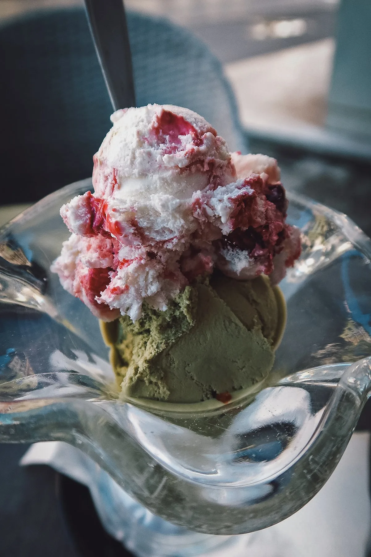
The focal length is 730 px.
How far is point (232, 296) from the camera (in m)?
0.24
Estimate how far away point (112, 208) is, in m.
0.21
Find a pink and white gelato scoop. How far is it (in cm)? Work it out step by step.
Position in the image: (170, 215)
Edges: (53, 263), (279, 180)
Size in the image = sqrt((279 - 53)^2 + (263 - 180)^2) = 241 px
Actual size ≈ 7.2 cm
Distance = focal length * actual size / size in the image = 730 * 7.2 / 241 = 21.8 cm
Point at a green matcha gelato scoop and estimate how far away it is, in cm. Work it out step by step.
Position in the image: (200, 341)
Edges: (115, 371), (283, 313)
Size in the image = sqrt((283 - 115)^2 + (371 - 313)^2) = 178 px
Actual size ≈ 5.7 cm
Distance = focal length * actual size / size in the image = 730 * 5.7 / 178 = 23.4 cm
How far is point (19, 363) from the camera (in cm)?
21.9
